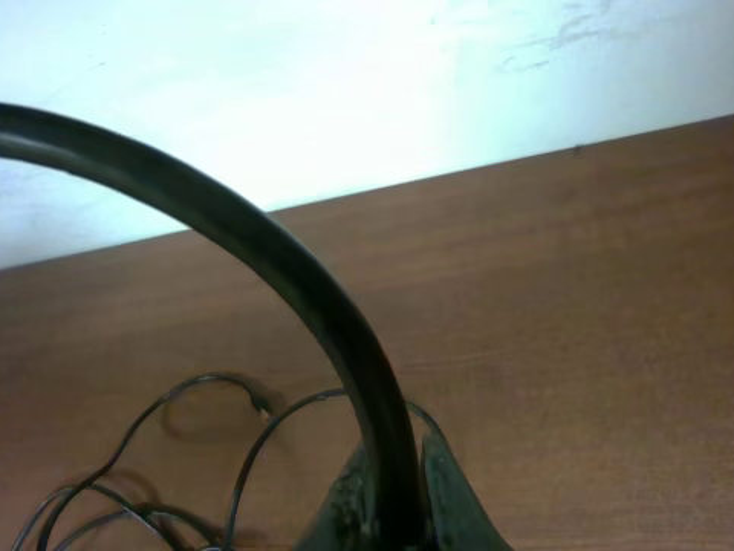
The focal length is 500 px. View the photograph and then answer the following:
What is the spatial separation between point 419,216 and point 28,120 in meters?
0.51

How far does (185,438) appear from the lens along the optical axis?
49.9cm

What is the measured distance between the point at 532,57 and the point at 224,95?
313 mm

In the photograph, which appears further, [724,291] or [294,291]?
[724,291]

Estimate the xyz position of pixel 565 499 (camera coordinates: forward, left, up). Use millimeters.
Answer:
(356, -147, -167)

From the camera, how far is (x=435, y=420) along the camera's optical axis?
0.42m

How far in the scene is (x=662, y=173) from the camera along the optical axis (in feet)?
1.61

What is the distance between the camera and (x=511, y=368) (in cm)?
42.9

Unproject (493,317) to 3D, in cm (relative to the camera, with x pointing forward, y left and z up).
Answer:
(46.3, -12.0, -4.0)

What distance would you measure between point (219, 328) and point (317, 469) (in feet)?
0.69

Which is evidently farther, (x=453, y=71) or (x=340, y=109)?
(x=340, y=109)

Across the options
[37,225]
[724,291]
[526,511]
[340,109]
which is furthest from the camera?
[37,225]

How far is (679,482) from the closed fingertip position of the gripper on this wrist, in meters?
0.34

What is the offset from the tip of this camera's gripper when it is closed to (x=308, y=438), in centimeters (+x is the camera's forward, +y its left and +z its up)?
(36.1, 6.0, -11.3)

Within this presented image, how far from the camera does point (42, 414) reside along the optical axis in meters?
0.58

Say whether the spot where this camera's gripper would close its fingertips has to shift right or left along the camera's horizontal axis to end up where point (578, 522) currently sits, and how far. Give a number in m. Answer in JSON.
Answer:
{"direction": "right", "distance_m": 0.145}

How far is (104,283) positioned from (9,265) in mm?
206

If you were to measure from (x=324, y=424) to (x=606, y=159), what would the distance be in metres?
0.41

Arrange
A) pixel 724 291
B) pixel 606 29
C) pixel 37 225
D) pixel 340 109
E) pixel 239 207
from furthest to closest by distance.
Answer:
pixel 37 225
pixel 340 109
pixel 606 29
pixel 724 291
pixel 239 207

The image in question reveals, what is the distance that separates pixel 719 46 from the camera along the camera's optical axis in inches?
17.67

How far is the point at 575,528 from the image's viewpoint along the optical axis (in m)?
0.34

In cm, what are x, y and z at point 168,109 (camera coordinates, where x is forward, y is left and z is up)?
(53.7, 20.6, 17.4)

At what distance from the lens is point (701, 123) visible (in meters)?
0.51

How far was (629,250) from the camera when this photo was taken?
455mm

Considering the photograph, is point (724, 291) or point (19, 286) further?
point (19, 286)

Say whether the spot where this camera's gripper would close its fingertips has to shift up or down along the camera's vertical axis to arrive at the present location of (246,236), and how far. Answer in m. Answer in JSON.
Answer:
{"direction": "up", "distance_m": 0.040}

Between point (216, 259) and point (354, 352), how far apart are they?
596 mm
